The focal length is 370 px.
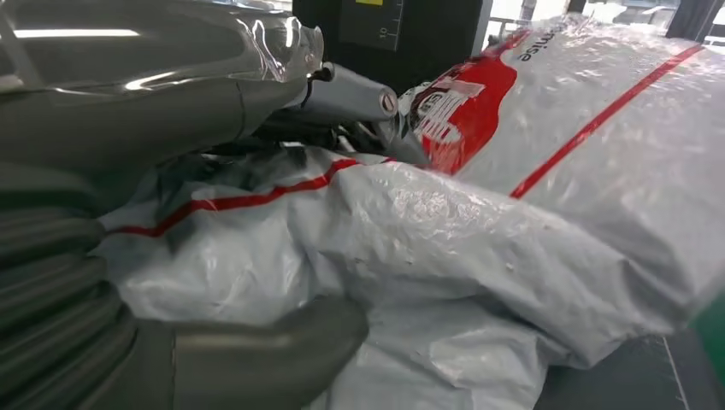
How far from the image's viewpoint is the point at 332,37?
10.91 inches
